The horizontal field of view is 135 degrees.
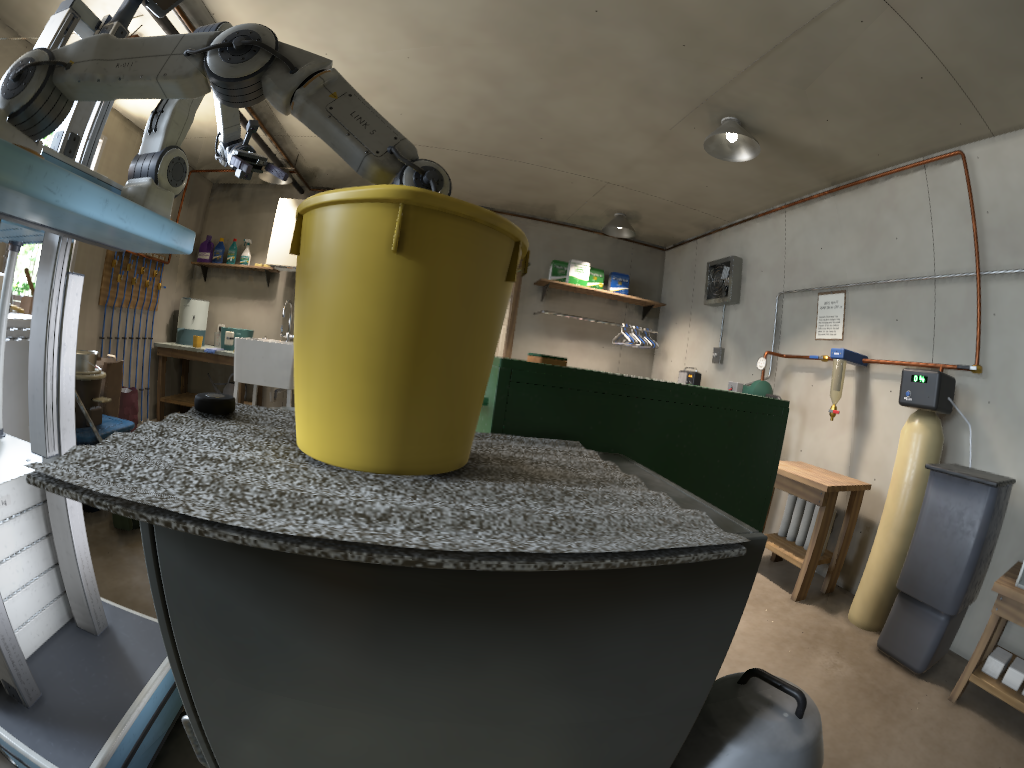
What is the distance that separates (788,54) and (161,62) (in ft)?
6.66

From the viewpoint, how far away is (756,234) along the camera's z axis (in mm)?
2882

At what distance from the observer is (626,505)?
423mm

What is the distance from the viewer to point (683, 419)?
807 millimetres

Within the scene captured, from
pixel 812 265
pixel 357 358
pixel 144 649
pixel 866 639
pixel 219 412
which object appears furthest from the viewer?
pixel 812 265

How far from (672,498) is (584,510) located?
0.17m

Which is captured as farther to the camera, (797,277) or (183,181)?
(797,277)

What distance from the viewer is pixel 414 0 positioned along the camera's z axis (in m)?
1.26

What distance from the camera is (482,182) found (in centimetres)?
336.0

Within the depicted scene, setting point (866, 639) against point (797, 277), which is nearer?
point (866, 639)

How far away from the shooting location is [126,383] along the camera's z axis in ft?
8.59

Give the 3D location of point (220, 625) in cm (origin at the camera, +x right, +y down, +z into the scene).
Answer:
(-26.4, 21.9, 28.8)

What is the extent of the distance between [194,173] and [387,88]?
8.496 feet

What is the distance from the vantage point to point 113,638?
0.58 meters

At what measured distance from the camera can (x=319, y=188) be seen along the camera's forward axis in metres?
3.67

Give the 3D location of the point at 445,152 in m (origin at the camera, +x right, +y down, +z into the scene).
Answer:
(-0.484, -1.685, 2.829)

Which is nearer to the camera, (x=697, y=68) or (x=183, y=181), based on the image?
(x=183, y=181)

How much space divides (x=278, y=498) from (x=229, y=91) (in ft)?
1.50

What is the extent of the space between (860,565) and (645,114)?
271.1cm

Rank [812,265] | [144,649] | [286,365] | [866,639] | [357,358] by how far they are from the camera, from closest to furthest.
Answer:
1. [357,358]
2. [144,649]
3. [866,639]
4. [812,265]
5. [286,365]

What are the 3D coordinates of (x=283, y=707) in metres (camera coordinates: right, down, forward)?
(-0.226, 0.321, 0.304)

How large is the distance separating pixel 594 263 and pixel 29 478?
4.41 meters

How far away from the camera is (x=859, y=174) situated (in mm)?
1808
